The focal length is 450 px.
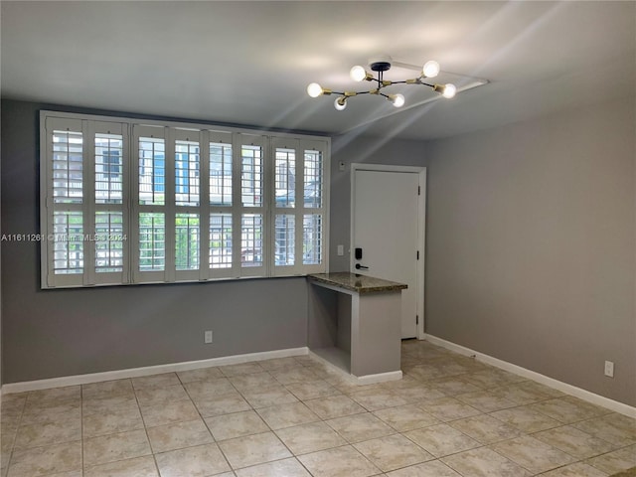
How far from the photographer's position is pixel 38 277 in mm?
3799

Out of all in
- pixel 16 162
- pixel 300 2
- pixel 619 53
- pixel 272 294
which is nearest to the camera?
pixel 300 2

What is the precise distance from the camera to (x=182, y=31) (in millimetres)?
2273

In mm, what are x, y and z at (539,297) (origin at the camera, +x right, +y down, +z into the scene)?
(1986, 531, 4074)

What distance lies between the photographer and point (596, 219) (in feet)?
11.8

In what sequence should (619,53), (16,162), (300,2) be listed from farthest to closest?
(16,162) > (619,53) > (300,2)

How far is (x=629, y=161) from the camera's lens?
11.0 ft

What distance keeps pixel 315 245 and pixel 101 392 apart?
95.5 inches

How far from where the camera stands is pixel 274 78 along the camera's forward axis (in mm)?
3029

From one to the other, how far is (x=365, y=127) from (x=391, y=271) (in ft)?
5.61

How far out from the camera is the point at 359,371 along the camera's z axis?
4.00m

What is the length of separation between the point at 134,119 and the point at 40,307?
71.0 inches

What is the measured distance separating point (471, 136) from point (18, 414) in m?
4.73

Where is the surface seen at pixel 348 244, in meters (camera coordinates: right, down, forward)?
(0.34, 0.07, 5.11)

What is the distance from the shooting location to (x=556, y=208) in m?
3.90

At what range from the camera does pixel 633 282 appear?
3.34 metres

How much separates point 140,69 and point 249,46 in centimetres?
84

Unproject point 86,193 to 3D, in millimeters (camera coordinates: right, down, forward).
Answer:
(-1980, -387, 3887)

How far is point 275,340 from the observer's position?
4762mm

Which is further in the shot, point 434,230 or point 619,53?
point 434,230

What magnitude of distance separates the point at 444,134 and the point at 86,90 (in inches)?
137

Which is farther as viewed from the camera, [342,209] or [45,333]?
[342,209]
